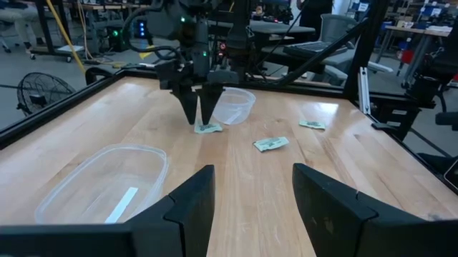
Query: Left or right: which way must the jaws travel to line up with the oval container at [107, 178]?
Result: That's left.
Query: Tool tip moves 3 inches along its heading. Still short of the oval container at [107, 178] afterwards?
Result: yes
